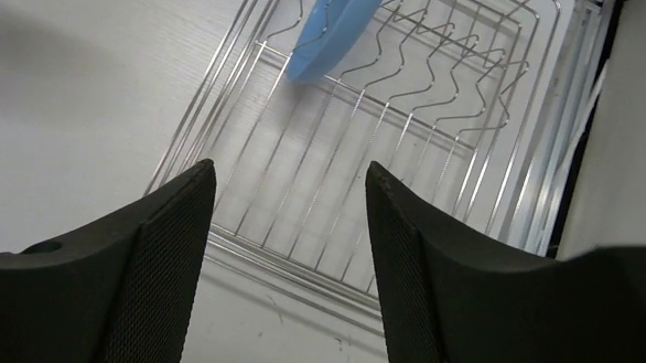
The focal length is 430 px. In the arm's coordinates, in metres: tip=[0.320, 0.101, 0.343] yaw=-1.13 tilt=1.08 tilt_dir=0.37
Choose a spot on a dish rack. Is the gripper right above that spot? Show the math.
Dish rack: at (453, 38)
Spot straight below the gripper: (263, 193)
Error right in the image ~ 0.226 m
Error up in the image ~ 0.191 m
Image right, in the arm's axes = (cos(yaw), sin(yaw)) = (cos(-1.13), sin(-1.13)) = (0.427, -0.904)
Image up, in the arm's axes = (-sin(yaw), cos(yaw)) = (0.904, 0.427)
Move = error right * image right + error up * image up = 0.226 * (0.427, -0.904) + 0.191 * (0.904, 0.427) = (0.269, -0.123) m
Target = tip + move = (0.320, 0.101) + (0.269, -0.123) = (0.589, -0.022) m
Length of the move = sqrt(0.269**2 + (-0.123)**2) = 0.296 m
Lined up (within 0.02 m)? 0.296 >= 0.02, so no
